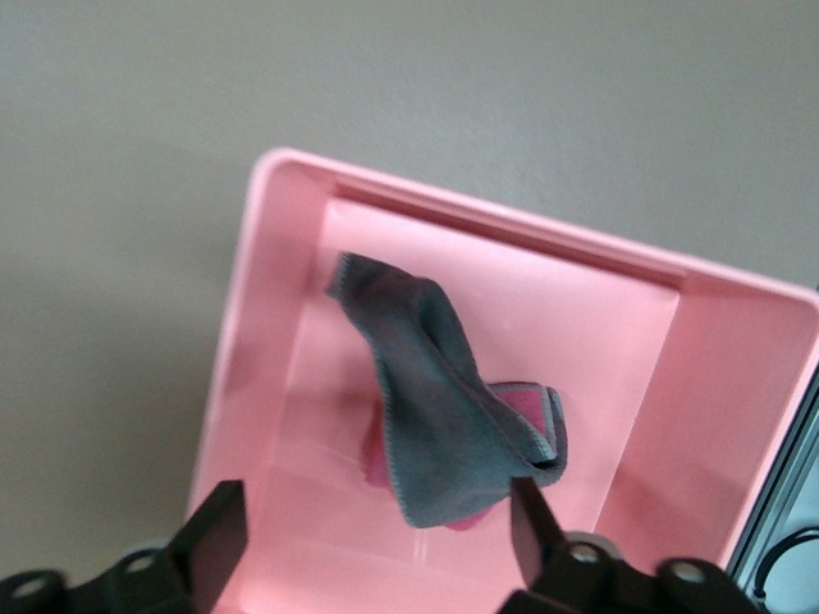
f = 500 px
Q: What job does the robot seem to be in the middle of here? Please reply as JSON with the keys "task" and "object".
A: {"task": "picking up or placing cloth in a bin", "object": "cloth"}
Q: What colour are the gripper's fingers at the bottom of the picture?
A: Black
Q: sideways offset the bin located at column 277, row 255 vs gripper
A: 54 millimeters to the left.
Q: Up or down from the gripper's aim in the wrist cam: how far to the bin located at column 277, row 255?
A: 76 millimeters up.
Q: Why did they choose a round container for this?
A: The container isn't round; it's rectangular with straight sides.
Q: Forward distance along the approach axis, fingertips to the bin located at column 277, row 255?
A: About 84 millimeters.
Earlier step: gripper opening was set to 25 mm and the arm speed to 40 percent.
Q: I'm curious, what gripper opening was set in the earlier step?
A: 25 mm
